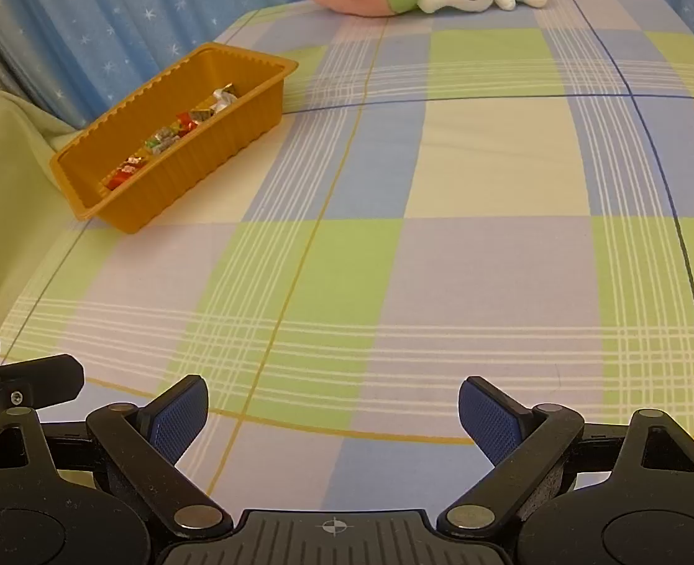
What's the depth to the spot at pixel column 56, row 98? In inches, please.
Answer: 45.3
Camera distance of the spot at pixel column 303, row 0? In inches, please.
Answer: 33.2
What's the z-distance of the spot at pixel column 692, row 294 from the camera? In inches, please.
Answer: 9.9
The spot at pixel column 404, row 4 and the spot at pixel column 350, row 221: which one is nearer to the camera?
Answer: spot at pixel column 350, row 221
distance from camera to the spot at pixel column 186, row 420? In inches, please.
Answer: 4.3
